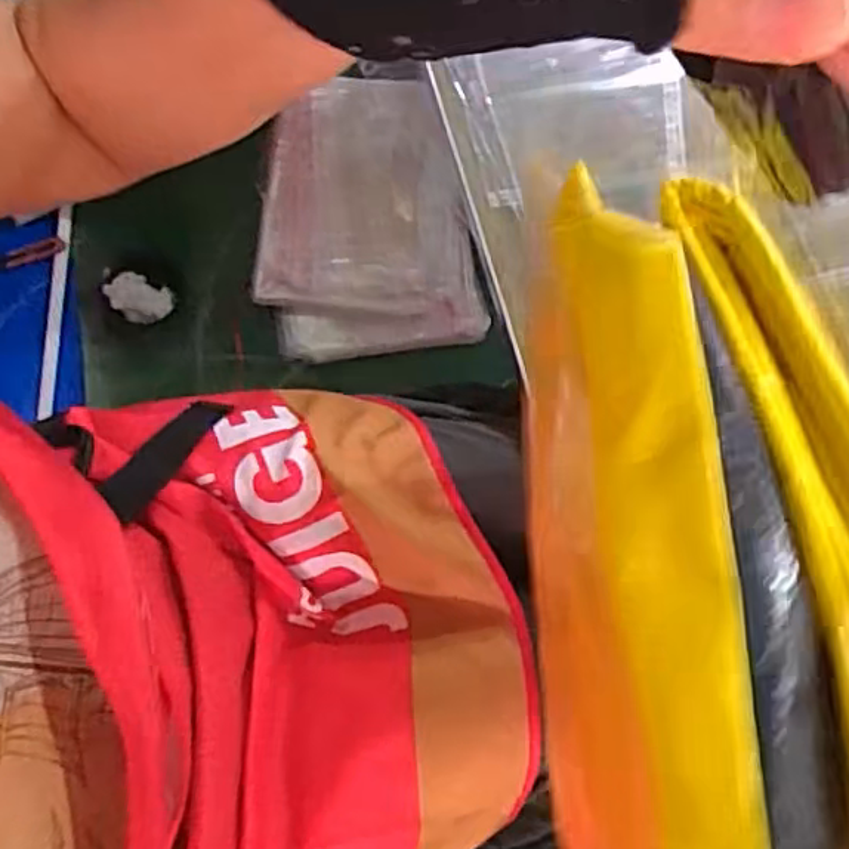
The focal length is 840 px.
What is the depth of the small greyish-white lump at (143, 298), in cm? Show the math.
Endpoints: (104, 282), (169, 315)
True span ≈ 9.0 cm
Span in pixels = √((169 − 104)² + (315 − 282)²) = 73 px
Depth = focal length × true span / span in pixels = 840 × 9.0 / 73 = 103.6 cm
